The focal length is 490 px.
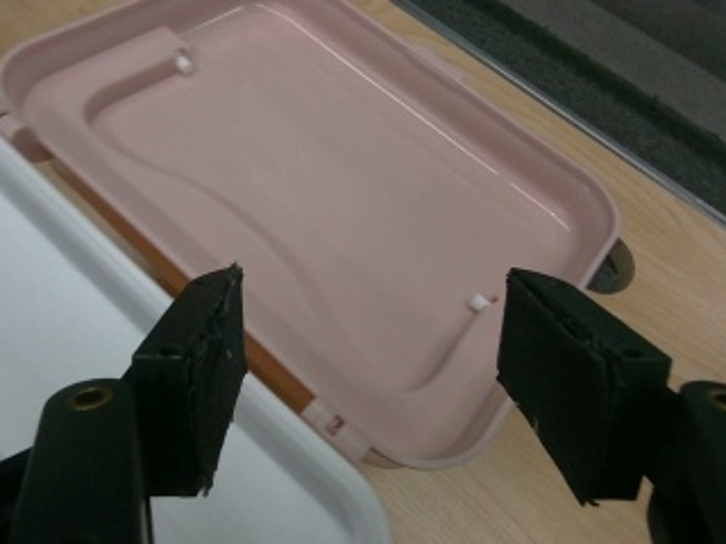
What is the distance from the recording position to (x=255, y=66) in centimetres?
23.1

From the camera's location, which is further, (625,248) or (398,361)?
(625,248)

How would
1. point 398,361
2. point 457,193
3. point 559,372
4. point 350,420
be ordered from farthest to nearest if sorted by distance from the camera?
point 457,193 > point 398,361 > point 350,420 > point 559,372

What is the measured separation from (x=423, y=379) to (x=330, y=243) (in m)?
0.063

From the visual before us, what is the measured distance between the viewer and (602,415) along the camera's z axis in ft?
0.231

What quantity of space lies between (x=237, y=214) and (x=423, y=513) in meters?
0.171

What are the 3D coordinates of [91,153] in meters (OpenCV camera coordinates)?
(-0.100, -0.044, 0.174)

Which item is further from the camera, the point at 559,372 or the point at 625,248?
the point at 625,248

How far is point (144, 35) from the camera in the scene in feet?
0.696

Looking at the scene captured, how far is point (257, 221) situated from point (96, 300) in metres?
0.065

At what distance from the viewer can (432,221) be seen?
0.704ft

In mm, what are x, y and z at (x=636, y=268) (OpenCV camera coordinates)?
(173, -2, 325)

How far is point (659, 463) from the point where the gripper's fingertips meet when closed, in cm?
6.1

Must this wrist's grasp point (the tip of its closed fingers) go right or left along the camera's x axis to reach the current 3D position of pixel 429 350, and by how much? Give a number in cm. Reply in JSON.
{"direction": "right", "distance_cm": 2.3}

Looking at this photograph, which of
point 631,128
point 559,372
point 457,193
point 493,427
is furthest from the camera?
point 631,128

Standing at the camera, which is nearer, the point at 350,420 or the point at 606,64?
the point at 350,420

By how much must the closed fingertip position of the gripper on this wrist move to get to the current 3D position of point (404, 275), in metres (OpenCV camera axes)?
(0.015, -0.005, 0.086)

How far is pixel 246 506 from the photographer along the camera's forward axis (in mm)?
144

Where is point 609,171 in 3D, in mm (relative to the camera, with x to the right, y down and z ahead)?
(171, -71, 356)

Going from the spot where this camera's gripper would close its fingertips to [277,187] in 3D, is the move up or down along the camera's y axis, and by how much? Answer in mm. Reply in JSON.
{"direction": "up", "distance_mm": 42}

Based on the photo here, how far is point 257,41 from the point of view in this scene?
0.239 meters

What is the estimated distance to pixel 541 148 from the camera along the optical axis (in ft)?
0.733

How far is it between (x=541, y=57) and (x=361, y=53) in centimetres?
119.8

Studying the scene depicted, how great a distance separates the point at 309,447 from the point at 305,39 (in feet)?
0.668

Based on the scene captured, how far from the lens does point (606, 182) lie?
351 millimetres

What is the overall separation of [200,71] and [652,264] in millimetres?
294

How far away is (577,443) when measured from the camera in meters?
0.076
